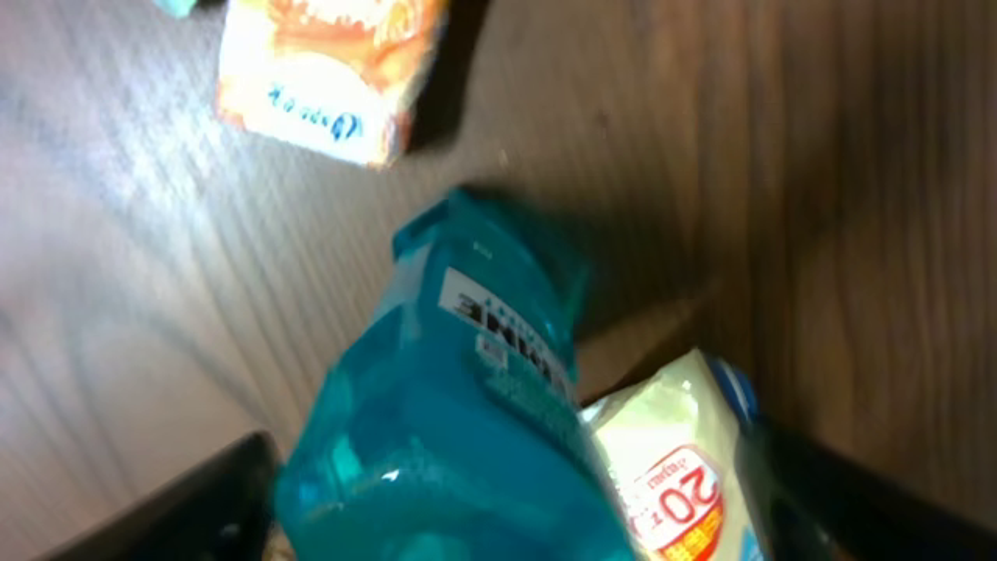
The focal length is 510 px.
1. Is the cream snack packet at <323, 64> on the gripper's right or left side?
left
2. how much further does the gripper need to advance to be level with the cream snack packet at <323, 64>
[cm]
about 7.4 cm
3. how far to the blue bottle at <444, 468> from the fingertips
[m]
about 0.026 m
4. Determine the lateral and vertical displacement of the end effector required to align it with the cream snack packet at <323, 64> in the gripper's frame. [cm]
left: 4.6 cm and up: 6.7 cm
